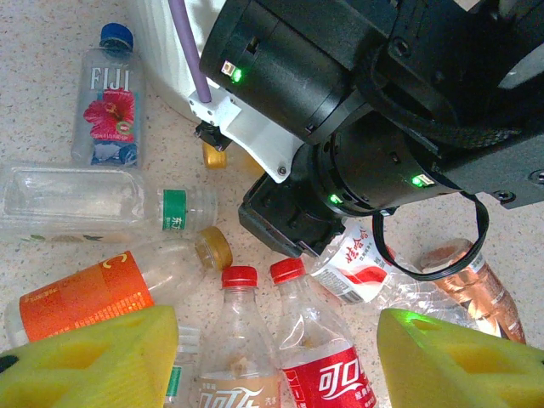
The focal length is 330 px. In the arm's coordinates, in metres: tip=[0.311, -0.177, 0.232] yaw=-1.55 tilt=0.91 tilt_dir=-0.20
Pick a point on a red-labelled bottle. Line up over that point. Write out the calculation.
Red-labelled bottle: at (321, 367)
Spot straight below the gripper: (211, 337)
Offset right in the image ≈ 0.082 m
Offset up in the image ≈ -0.022 m
Image right, in the arm's axes = (cos(yaw), sin(yaw)) = (cos(-1.55), sin(-1.55)) = (0.021, -1.000)
Image up, in the arm's axes = (-sin(yaw), cos(yaw)) = (1.000, 0.021)
Move = offset right × image right + offset up × image up = 0.082 × (0.021, -1.000) + (-0.022) × (1.000, 0.021) = (-0.020, -0.082) m
Target = tip + move = (0.311, -0.177) + (-0.020, -0.082) = (0.291, -0.259) m
Distance to move = √((-0.020)² + (-0.082)²) = 0.084 m
Already lined up (within 0.02 m)? 0.084 ≥ 0.02, so no
